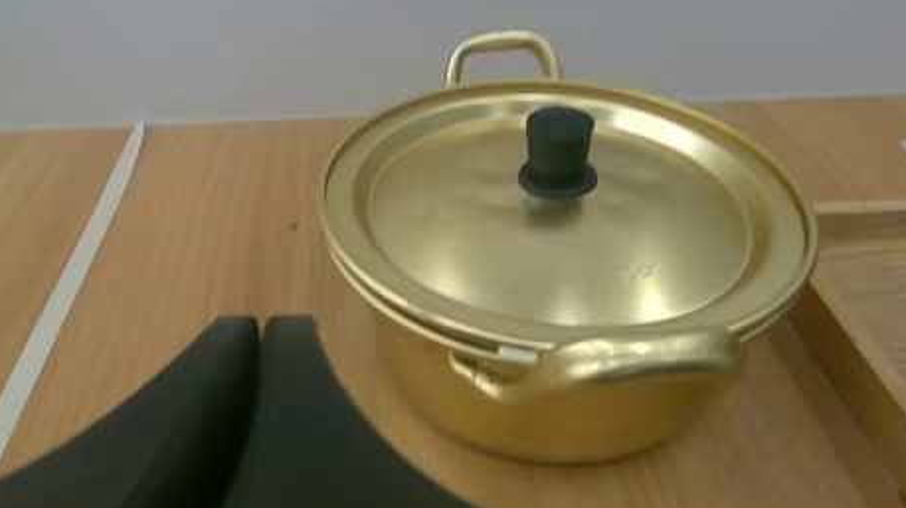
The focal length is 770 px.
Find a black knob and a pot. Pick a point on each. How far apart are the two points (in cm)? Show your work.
Black knob: at (556, 172), depth ~ 26.7 cm
Pot: at (570, 254), depth ~ 24.5 cm
Gap in the image plane ~ 2.6 cm
Depth gap = 26.7 - 24.5 = 2.2 cm
Distance = sqrt(gap in the image plane**2 + depth gap**2) = sqrt(2.6**2 + 2.2**2) = 3.4 cm
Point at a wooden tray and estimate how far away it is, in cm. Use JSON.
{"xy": [887, 311], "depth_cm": 30.6}
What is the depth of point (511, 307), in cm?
23.1
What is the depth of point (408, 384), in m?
0.276
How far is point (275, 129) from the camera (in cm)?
48.4
